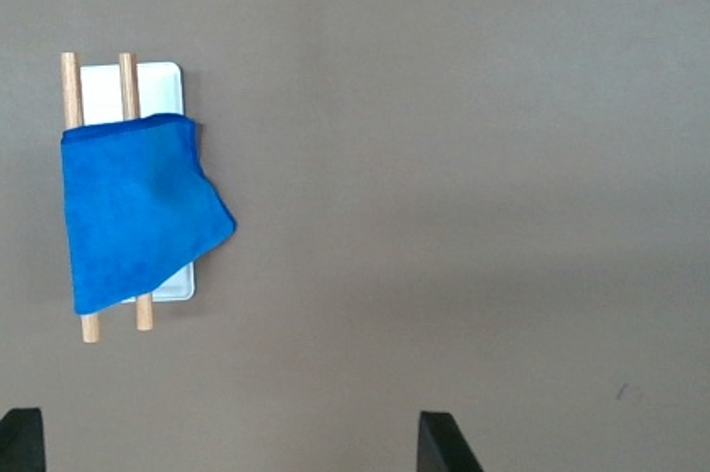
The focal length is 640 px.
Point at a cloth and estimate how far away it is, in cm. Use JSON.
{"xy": [146, 212], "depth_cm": 53.9}
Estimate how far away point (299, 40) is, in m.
0.630
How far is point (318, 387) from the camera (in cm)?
66.5
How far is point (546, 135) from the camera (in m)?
0.637
